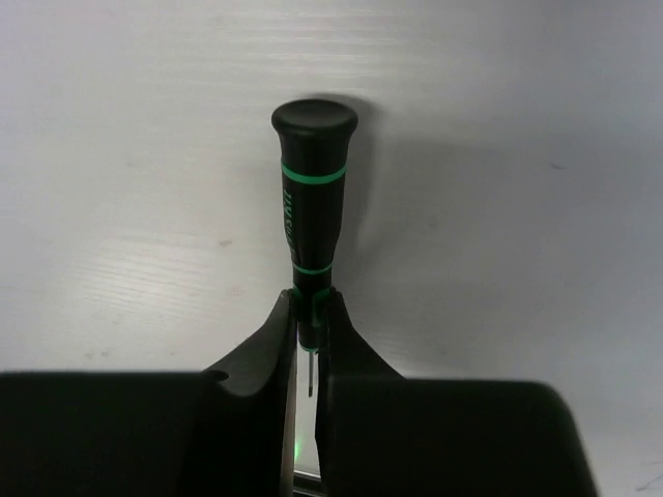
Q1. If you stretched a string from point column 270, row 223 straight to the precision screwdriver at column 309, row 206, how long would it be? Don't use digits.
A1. Four centimetres.

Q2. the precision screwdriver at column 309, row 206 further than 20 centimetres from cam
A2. Nope.

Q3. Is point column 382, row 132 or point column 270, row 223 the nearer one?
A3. Point column 382, row 132.

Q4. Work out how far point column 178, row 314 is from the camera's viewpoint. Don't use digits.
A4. Nineteen centimetres.

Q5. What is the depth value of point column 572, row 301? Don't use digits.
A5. Thirteen centimetres.

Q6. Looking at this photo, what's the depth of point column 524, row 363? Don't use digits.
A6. Sixteen centimetres.

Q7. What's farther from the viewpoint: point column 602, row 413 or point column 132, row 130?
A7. Point column 602, row 413.

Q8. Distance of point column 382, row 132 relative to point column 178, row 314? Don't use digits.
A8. Thirteen centimetres.

